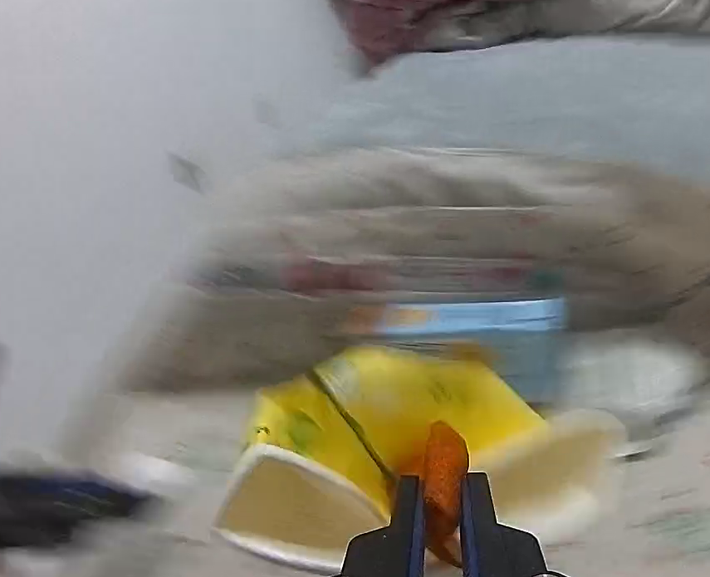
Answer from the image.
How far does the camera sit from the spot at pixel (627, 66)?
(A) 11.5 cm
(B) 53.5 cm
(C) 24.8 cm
(B)
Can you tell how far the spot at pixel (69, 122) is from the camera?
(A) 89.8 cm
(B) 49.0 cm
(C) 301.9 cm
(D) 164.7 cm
(A)
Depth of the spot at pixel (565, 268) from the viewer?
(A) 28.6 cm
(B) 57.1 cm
(A)
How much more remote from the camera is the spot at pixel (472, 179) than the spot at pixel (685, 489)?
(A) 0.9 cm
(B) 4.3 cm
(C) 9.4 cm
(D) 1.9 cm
(C)
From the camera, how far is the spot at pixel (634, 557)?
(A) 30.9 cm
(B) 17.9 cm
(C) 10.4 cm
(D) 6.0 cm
(B)
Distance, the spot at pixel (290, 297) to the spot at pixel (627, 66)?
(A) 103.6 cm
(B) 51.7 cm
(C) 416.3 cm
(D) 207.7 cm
(B)
